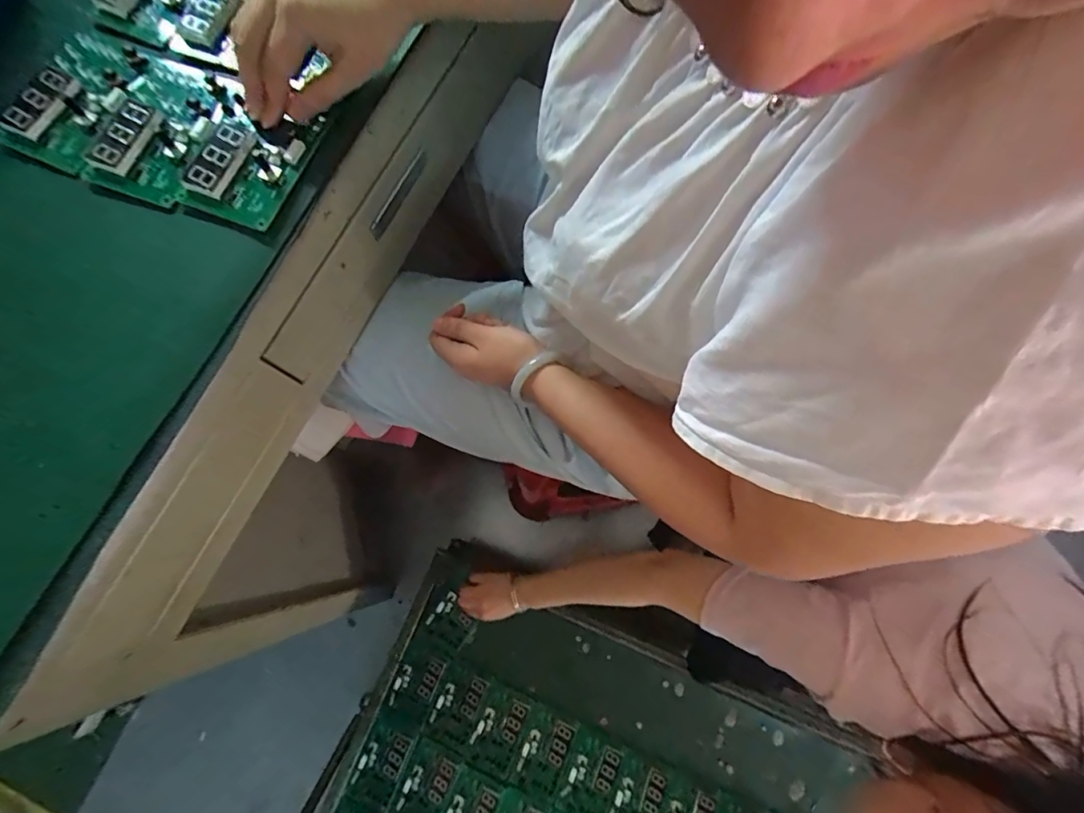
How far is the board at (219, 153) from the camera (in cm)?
38.1
